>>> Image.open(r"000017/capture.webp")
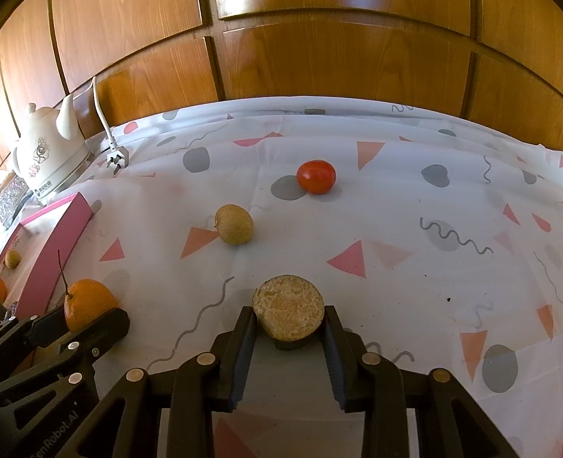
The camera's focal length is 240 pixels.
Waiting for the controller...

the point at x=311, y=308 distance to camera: 10.2 centimeters
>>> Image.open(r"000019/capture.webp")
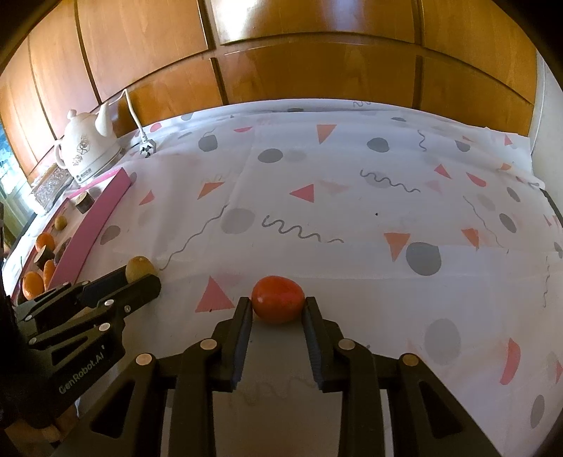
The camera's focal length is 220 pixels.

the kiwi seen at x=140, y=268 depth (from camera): 13.9 centimeters
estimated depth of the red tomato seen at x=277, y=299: 10.9 centimeters
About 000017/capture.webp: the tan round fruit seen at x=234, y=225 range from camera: 14.8 centimeters
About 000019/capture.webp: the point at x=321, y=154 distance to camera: 24.0 centimeters
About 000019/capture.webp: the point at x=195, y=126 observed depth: 37.5 centimeters
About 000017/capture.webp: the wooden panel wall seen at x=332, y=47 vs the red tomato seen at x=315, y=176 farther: the wooden panel wall
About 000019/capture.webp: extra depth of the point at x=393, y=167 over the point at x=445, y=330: 11.2 centimeters
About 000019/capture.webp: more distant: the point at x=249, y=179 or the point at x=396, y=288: the point at x=249, y=179
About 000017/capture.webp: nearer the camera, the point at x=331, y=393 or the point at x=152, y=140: the point at x=331, y=393
